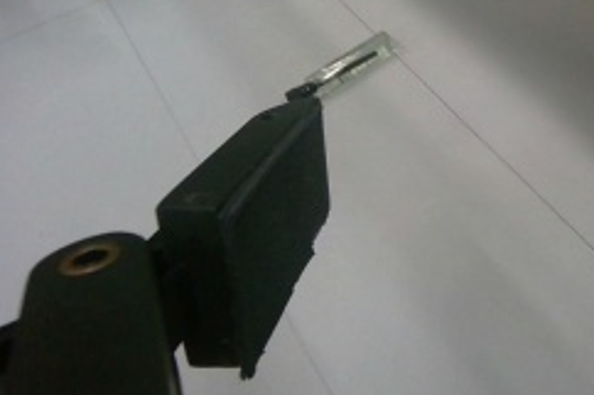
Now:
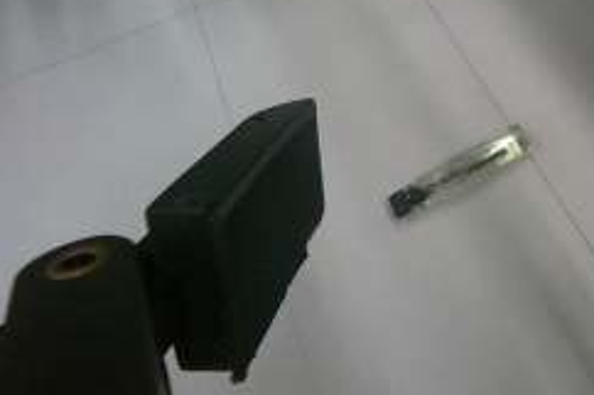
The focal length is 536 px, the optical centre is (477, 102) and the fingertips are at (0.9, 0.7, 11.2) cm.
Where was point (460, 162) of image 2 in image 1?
[340, 65]
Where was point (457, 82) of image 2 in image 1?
[334, 14]
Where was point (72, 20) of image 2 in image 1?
out of view
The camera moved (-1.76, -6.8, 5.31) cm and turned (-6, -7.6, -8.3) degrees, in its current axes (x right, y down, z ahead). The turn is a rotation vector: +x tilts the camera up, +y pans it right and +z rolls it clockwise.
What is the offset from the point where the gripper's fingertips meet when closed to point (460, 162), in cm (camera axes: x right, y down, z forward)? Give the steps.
Match in image 1: (340, 65)
Lens distortion: small
Without the rotation = (340, 65) rotated by (6, 7.6, 8.3) degrees = (423, -5)
Parallax in y = -5 − 162 = -167 px
Pixels from centre = -5 − 102 = -107 px
Depth = (focal length × move down − pixels from centre × move ahead) / parallax = (536 × (-6.8) − (-107) × 5.31) / (-167) = (-3644.8 − (-568.17)) / (-167) = -3076.63 / (-167) = 18.4 cm
Right of the camera = (x − centre x) × depth / focal length = (460 − 477) × 18.4 / 536 = -0.6 cm
Down from the camera = (y − centre y) × depth / focal length = (162 − 102) × 18.4 / 536 = 2.1 cm
Offset = (right, down, depth) − fingertips = (-0.6, 2.1, 18.4) − (0.9, 0.7, 11.2) = (-1.5, 1.4, 7.2) cm
If I closed now, would that point be between the fingertips? no
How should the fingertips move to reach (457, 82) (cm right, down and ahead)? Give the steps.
Match in image 1: (334, 14)
Lens distortion: small
Without the rotation = (334, 14) rotated by (6, 7.6, 8.3) degrees = (423, -57)
Parallax in y = -57 − 82 = -139 px
Pixels from centre = -57 − 102 = -159 px
Depth = (focal length × move down − pixels from centre × move ahead) / parallax = (536 × (-6.8) − (-159) × 5.31) / (-139) = (-3644.8 − (-844.29)) / (-139) = -2800.51 / (-139) = 20.1 cm
Right of the camera = (x − centre x) × depth / focal length = (457 − 477) × 20.1 / 536 = -0.8 cm
Down from the camera = (y − centre y) × depth / focal length = (82 − 102) × 20.1 / 536 = -0.8 cm
Offset = (right, down, depth) − fingertips = (-0.8, -0.8, 20.1) − (0.9, 0.7, 11.2) = (-1.7, -1.5, 8.9) cm
If I closed now, would that point be between the fingertips? no
